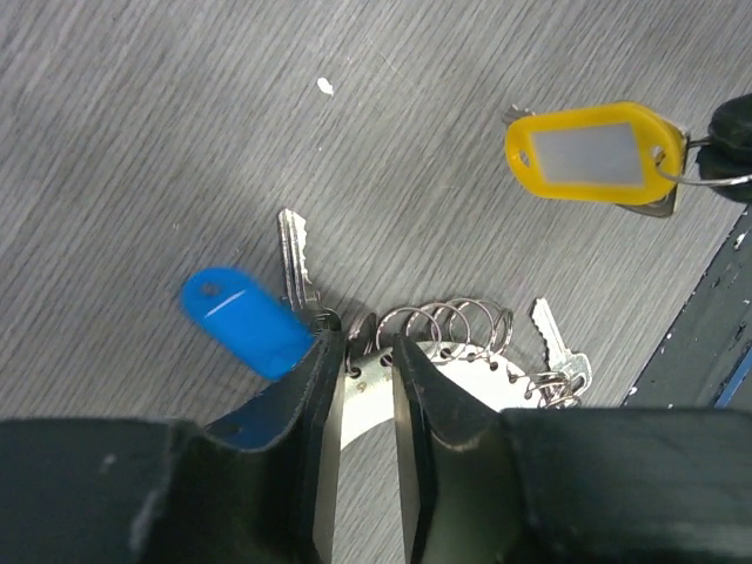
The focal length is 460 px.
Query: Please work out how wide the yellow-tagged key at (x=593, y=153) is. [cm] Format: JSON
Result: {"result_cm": 2.1}
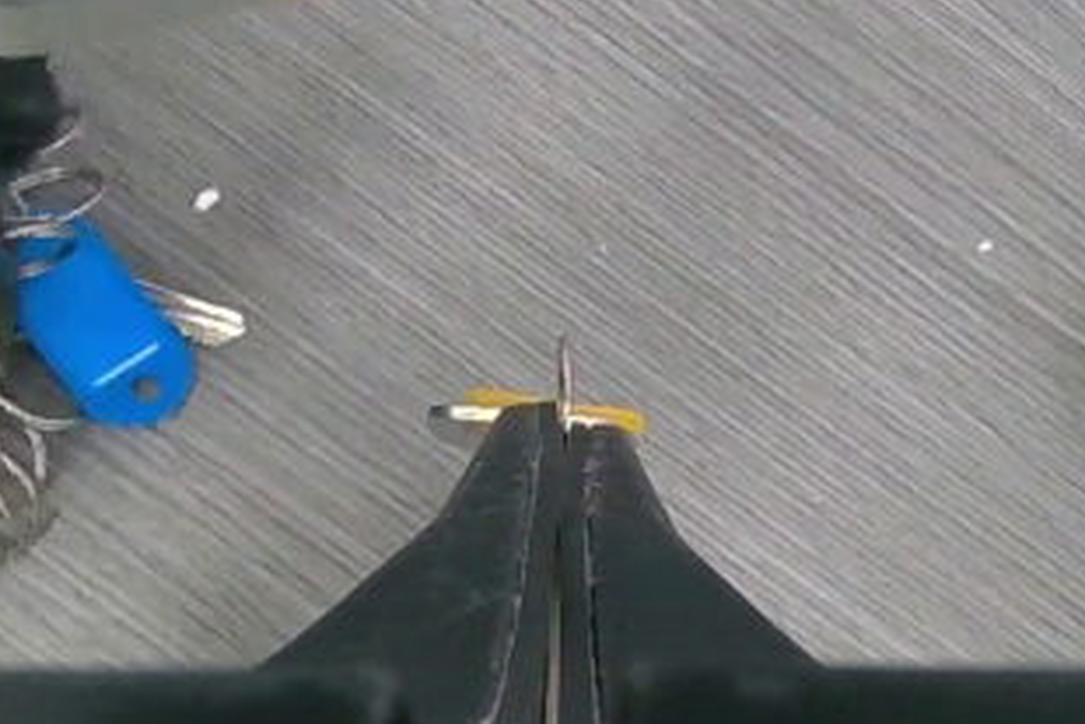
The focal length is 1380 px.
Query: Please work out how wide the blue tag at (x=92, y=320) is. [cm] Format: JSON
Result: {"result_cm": 2.1}
